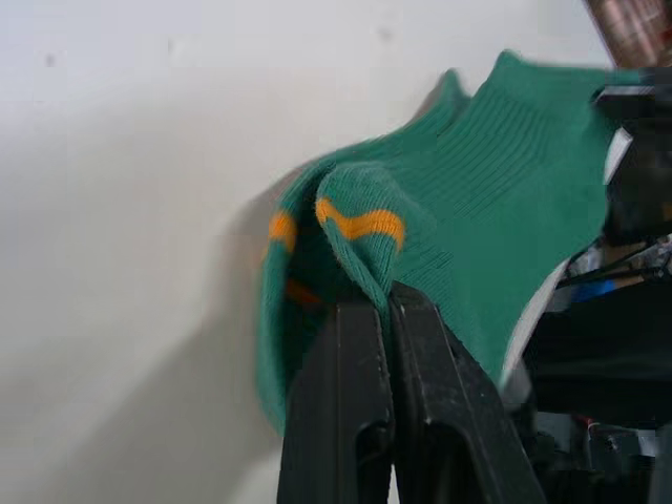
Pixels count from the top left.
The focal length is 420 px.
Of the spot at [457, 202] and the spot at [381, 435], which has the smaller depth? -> The spot at [381, 435]
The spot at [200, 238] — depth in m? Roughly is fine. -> 0.12 meters
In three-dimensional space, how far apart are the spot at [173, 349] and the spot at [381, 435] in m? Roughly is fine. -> 0.07 meters
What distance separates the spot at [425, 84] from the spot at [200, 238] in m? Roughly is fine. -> 0.16 meters
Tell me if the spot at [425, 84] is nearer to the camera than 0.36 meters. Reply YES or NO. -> YES
